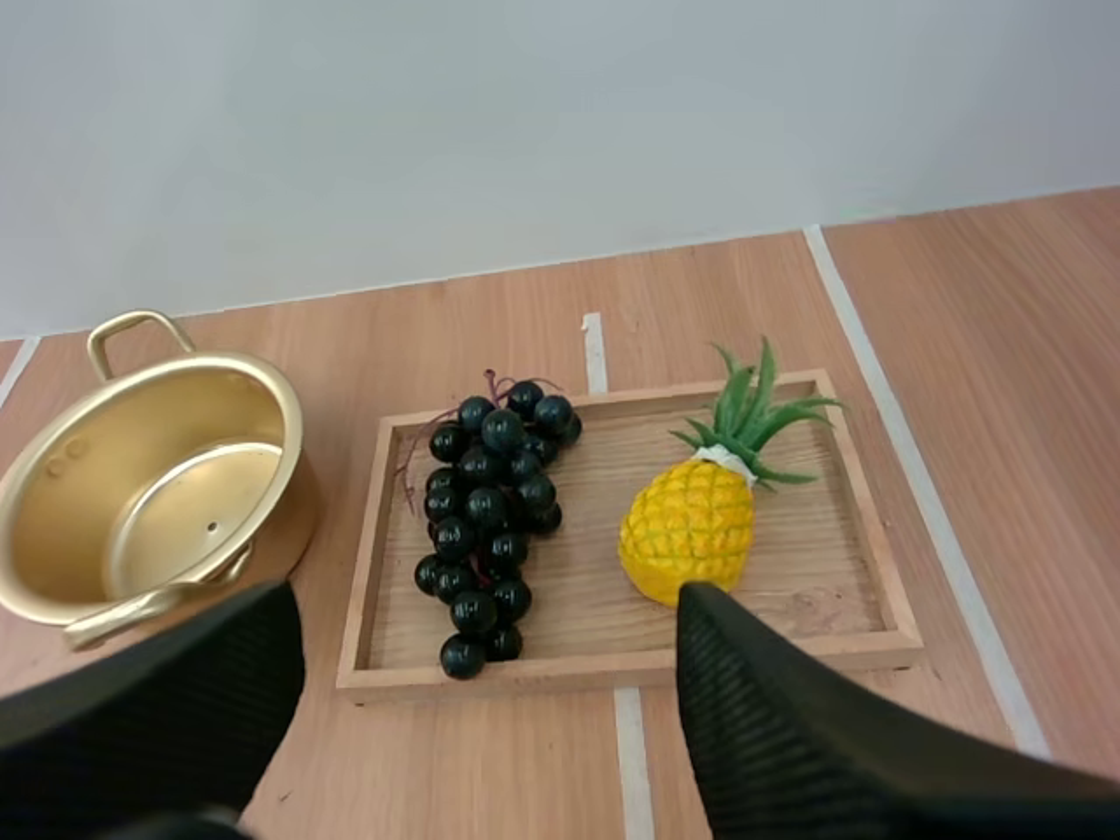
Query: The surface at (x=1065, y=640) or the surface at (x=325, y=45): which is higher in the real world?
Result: The surface at (x=325, y=45) is higher.
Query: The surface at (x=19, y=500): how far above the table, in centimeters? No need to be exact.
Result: Its height is 7 centimeters.
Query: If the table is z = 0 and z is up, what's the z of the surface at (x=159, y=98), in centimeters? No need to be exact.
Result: Its height is 16 centimeters.
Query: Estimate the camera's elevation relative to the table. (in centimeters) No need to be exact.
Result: It's 33 centimeters up.
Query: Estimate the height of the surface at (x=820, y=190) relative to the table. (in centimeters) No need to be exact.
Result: It's 3 centimeters up.
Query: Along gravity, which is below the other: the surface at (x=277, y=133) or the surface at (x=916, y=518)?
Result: It's the surface at (x=916, y=518).
